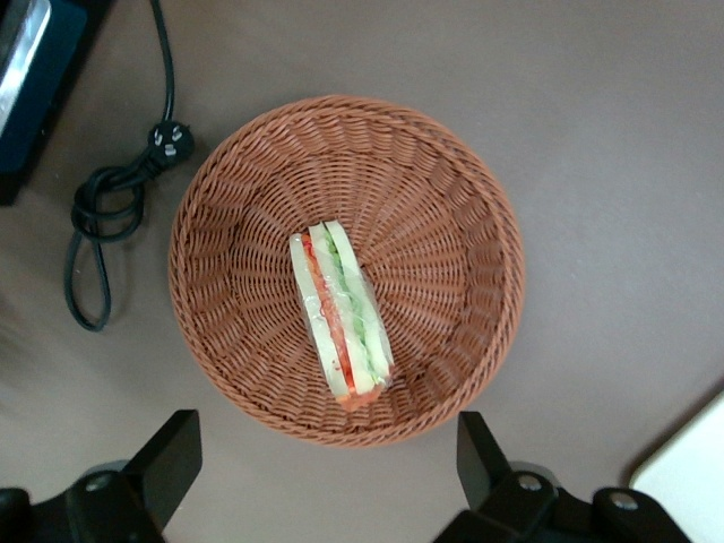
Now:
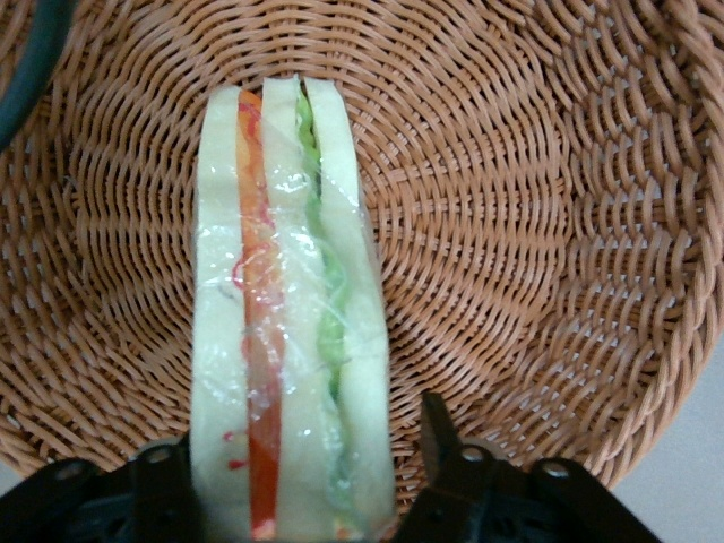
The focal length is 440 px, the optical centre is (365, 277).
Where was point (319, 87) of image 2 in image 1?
[331, 225]
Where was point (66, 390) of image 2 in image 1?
[261, 382]
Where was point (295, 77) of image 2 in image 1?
[321, 222]
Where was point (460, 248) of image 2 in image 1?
[414, 271]
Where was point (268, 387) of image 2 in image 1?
[342, 345]
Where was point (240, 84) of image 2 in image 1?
[298, 229]
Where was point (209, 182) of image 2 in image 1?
[304, 282]
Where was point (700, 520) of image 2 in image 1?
[583, 367]
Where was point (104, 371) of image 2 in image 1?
[272, 371]
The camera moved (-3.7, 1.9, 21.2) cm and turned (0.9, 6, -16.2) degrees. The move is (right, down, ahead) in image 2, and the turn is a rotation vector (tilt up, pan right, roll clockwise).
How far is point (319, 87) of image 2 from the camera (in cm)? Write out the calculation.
Same point in image 1: (331, 225)
Lens distortion: small
Without the rotation = (331, 225) rotated by (-0.9, -6, 16.2) degrees = (300, 217)
Shift in y = 217 - 87 = 130 px
Pixels from centre = 217 - 277 = -60 px
Depth = (focal length · move down - pixels from centre · move ahead) / shift = (440 · 1.9 - (-60) · 21.2) / 130 = (836 - (-1272)) / 130 = 2108 / 130 = 16.2 cm
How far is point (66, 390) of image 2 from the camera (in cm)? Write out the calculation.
Same point in image 1: (261, 382)
Lens distortion: small
Without the rotation = (261, 382) rotated by (-0.9, -6, 16.2) degrees = (184, 352)
Shift in x = 184 - 66 = 118 px
Pixels from centre = 184 - 365 = -181 px
Depth = (focal length · move right - pixels from centre · move ahead) / shift = (440 · (-3.7) - (-181) · 21.2) / 118 = (-1628 - (-3837.2)) / 118 = 2209.2 / 118 = 18.7 cm
